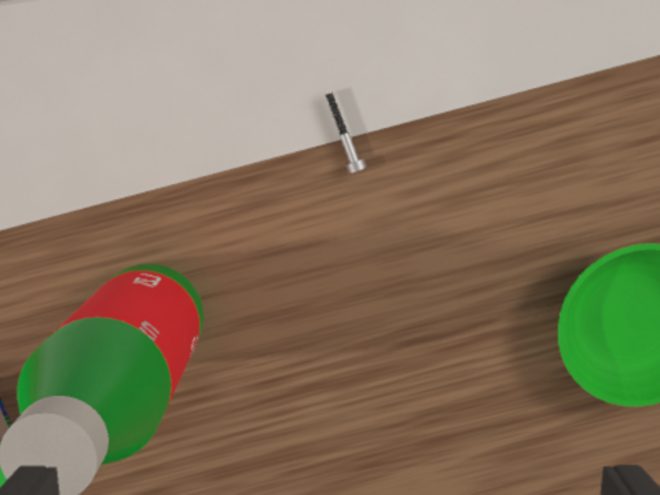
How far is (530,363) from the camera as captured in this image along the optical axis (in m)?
0.38

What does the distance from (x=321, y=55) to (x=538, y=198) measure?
126mm

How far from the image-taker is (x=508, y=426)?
38.6cm

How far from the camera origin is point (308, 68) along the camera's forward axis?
1.133ft

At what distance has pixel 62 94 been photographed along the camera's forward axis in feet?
1.13

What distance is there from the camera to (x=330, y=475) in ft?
1.28

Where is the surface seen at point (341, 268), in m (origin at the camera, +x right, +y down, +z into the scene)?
(0.006, 0.011, 0.366)

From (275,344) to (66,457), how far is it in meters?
0.16

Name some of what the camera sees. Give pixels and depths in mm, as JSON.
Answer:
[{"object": "bowl", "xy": [642, 325], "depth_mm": 371}, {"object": "bottle", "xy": [105, 376], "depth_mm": 251}, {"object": "bolt", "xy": [345, 138], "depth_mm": 345}]

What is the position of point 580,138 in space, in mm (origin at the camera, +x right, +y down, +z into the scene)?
(121, -53, 355)

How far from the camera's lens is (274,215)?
1.179 ft

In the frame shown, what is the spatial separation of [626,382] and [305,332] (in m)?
0.16

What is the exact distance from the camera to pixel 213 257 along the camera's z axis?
14.31 inches

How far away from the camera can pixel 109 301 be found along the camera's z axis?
298mm

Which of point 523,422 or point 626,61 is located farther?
point 523,422

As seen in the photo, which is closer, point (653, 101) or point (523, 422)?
point (653, 101)

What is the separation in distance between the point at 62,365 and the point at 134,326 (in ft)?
0.11
